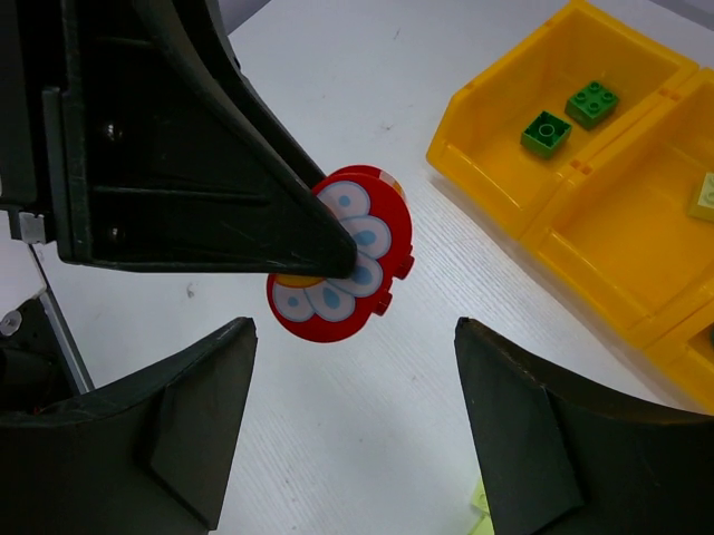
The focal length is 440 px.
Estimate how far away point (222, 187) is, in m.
0.132
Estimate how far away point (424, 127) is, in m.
0.461
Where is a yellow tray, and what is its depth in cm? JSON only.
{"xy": [581, 47], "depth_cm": 39.1}
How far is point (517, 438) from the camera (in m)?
0.091
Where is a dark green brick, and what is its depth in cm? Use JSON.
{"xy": [594, 103], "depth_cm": 39.4}
